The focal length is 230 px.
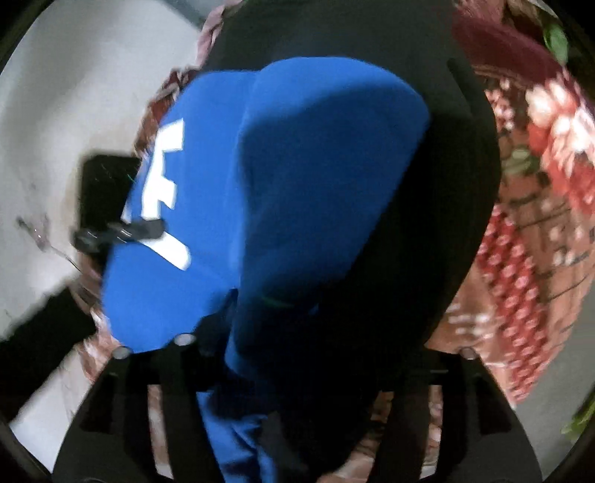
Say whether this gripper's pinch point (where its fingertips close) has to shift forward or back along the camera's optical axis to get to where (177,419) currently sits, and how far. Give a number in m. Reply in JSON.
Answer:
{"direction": "back", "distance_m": 0.086}

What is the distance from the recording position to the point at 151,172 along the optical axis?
0.466 feet

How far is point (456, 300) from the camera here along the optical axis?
0.420ft

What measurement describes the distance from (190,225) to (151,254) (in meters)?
0.058

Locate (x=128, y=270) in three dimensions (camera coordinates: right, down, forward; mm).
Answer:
(-134, 24, 142)

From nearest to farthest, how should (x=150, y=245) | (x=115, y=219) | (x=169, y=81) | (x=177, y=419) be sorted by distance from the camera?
(x=177, y=419)
(x=150, y=245)
(x=115, y=219)
(x=169, y=81)

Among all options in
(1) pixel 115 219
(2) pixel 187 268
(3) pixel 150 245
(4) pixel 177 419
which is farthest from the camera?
(1) pixel 115 219

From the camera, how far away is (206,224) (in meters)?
0.107

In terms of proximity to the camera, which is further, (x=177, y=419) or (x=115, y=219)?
(x=115, y=219)

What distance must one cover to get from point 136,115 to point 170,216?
988mm

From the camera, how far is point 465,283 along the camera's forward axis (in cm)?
12.5

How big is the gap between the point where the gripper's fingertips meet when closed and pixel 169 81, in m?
0.965

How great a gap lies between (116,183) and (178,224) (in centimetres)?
15.6

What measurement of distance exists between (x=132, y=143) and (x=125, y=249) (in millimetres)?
946

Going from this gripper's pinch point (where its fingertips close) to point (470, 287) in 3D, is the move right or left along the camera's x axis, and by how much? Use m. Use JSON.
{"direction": "right", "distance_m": 0.117}

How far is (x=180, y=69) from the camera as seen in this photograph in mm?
643

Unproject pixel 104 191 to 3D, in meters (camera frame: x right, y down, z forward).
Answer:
(-0.205, -0.051, 0.172)

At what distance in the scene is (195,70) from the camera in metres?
0.587

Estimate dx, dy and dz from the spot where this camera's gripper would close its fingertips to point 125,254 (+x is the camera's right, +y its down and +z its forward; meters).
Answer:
(-0.143, -0.025, 0.019)

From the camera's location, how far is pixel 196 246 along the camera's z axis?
0.114 m

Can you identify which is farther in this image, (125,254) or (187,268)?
(125,254)

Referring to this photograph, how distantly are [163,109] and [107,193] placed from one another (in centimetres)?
78.0

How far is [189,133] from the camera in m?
0.104

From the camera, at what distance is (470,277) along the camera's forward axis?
0.404 feet

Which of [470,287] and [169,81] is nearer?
[470,287]

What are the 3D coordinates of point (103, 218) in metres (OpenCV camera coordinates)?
(-0.206, -0.023, 0.176)

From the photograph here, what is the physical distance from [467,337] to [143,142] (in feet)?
3.550
